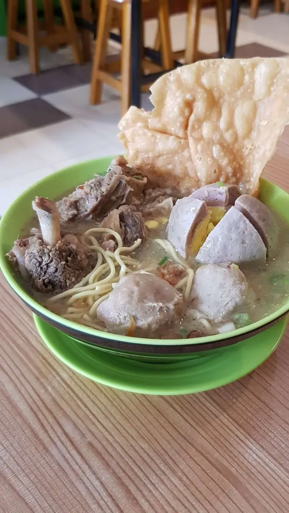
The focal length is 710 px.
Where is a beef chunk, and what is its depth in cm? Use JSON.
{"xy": [103, 193], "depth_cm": 53.4}
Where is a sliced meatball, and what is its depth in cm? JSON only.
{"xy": [140, 305], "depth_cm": 44.4}
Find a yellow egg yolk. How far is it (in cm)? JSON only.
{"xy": [199, 235], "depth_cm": 51.2}
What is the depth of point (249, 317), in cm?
46.1
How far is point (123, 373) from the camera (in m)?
0.447
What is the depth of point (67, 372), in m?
0.459
